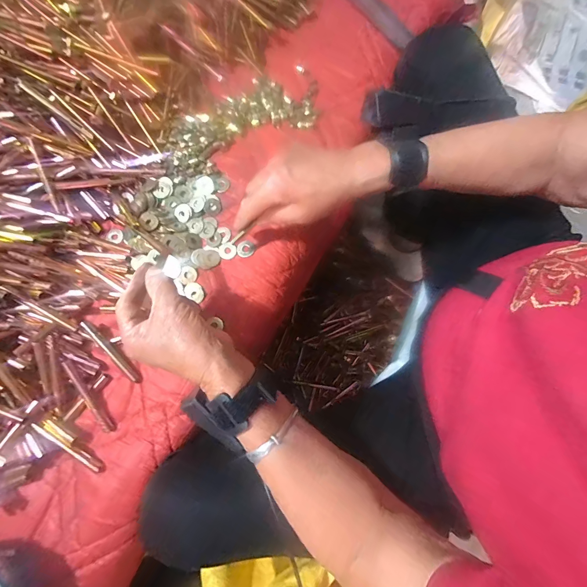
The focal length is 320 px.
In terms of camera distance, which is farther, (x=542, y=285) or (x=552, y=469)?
(x=542, y=285)

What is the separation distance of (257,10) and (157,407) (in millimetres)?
553

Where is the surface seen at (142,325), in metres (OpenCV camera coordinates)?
(-0.132, 0.028, 0.281)

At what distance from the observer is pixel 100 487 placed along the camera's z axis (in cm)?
34.0

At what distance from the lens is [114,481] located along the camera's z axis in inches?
13.41

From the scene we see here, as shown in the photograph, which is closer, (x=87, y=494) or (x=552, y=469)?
(x=552, y=469)

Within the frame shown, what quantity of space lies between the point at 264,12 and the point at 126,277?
426mm

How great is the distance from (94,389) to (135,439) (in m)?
0.074

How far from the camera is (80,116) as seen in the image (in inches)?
15.85

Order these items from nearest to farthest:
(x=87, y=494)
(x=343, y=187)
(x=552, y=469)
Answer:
(x=552, y=469) → (x=343, y=187) → (x=87, y=494)

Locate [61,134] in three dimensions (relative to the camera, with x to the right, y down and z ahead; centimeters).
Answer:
(-29.1, -19.9, 40.5)

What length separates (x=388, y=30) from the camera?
0.461 meters

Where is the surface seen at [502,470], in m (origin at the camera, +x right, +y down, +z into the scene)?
(0.146, 0.124, 0.225)

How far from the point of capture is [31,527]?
33.2cm

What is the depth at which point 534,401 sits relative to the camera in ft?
0.737

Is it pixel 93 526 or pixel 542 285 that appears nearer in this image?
pixel 542 285

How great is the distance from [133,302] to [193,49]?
400 mm

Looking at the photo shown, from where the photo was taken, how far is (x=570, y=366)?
0.696 feet

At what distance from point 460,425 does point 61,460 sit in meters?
0.408

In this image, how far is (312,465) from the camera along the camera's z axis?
0.274 m

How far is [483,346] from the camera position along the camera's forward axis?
0.983 feet

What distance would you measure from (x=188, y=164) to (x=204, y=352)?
278 millimetres

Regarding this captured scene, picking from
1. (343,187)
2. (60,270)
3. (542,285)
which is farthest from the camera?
(60,270)
